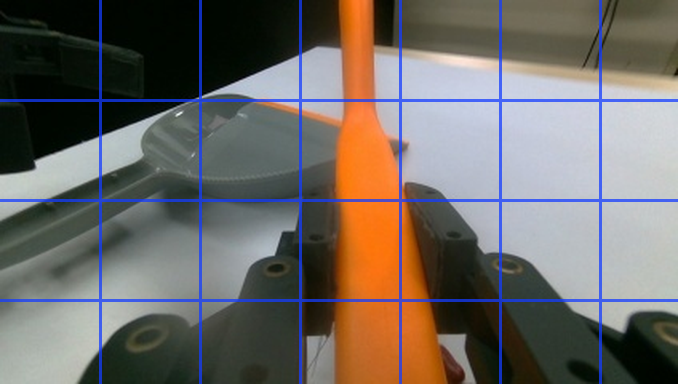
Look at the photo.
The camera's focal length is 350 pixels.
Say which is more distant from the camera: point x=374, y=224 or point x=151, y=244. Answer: point x=151, y=244
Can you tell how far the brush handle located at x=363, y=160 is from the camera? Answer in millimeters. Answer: 109
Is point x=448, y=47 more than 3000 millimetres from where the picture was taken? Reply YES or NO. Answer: NO.
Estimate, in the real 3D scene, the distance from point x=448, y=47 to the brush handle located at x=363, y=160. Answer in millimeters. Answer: 1518
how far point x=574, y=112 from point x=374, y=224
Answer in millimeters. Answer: 269
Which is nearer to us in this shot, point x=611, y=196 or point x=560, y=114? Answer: point x=611, y=196
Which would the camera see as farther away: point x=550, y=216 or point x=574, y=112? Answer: point x=574, y=112
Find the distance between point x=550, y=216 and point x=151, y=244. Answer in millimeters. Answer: 229
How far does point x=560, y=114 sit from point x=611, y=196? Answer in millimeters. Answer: 106
